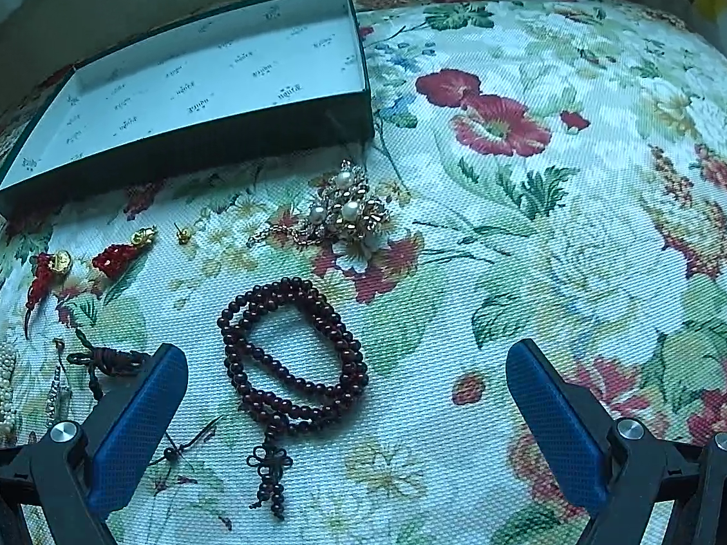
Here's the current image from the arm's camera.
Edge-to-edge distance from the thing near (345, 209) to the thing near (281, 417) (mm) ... 24
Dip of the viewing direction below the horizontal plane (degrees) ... 59
